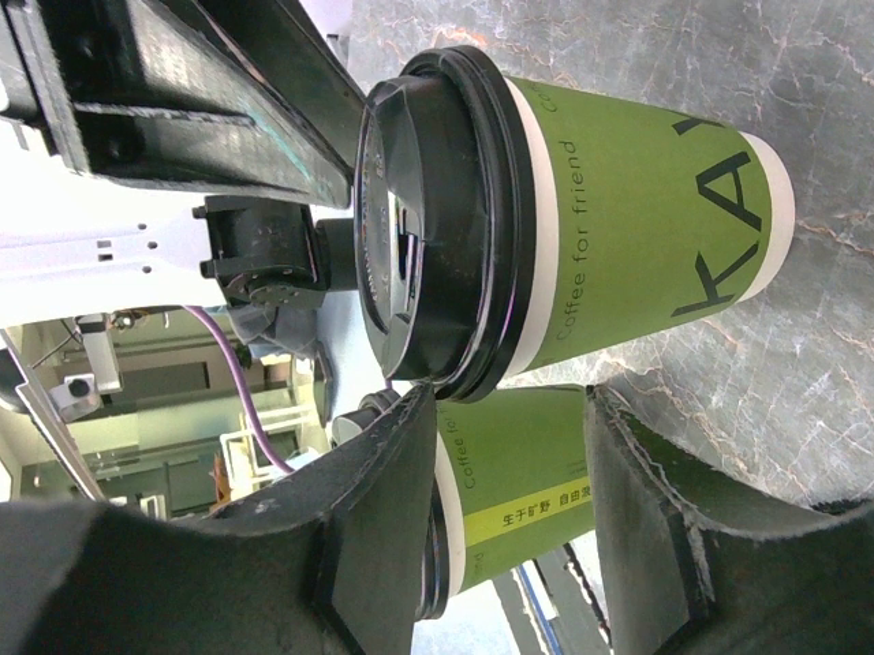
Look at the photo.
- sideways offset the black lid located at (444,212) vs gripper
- Left: 0.013 m.
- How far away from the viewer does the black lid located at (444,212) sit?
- Approx. 0.118 m.
